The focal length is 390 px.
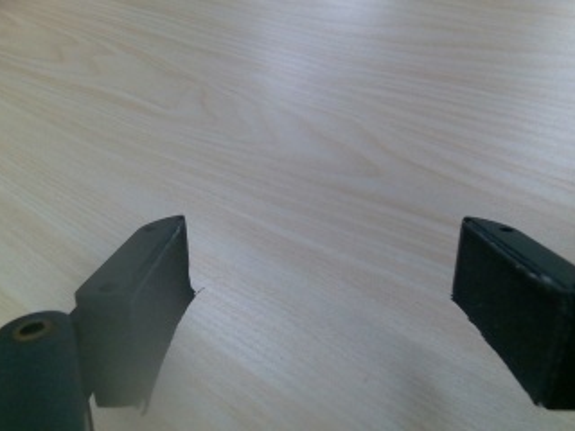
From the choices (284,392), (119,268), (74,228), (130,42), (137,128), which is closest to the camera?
(119,268)

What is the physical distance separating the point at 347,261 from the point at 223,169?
0.079 m

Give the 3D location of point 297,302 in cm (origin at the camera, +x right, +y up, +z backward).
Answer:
(0.4, -3.3, -14.9)

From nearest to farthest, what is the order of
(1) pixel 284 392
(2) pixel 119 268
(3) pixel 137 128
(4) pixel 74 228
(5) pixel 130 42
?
(2) pixel 119 268, (1) pixel 284 392, (4) pixel 74 228, (3) pixel 137 128, (5) pixel 130 42

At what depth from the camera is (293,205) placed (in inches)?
6.99

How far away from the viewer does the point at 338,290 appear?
151 millimetres

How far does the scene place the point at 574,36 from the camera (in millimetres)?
233

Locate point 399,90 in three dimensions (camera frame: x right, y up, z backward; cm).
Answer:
(6.3, 7.0, -21.9)

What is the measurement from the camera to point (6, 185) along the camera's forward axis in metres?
0.204

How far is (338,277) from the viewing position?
0.506 ft

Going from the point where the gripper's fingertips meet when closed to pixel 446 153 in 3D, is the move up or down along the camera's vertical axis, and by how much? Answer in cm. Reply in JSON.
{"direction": "up", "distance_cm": 3.6}

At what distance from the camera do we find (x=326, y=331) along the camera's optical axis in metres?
0.142

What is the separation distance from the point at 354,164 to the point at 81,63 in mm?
210

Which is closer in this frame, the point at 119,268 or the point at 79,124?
the point at 119,268

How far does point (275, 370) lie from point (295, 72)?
0.175 meters

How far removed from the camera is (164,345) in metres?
0.086

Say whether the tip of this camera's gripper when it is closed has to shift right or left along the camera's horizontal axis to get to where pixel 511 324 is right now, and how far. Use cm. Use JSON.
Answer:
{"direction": "right", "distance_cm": 3.6}

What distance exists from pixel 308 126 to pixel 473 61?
4.28 inches

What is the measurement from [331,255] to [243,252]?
3.7 centimetres

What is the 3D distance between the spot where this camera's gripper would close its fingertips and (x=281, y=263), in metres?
0.051

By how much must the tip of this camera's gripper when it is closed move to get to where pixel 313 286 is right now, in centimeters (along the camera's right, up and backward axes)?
(0.2, -2.1, -4.0)

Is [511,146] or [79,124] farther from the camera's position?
[79,124]

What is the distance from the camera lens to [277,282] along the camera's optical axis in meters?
0.155

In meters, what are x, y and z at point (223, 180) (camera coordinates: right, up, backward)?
(-0.031, 0.017, -0.191)

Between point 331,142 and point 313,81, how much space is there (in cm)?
5.4

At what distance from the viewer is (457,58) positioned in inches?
9.12
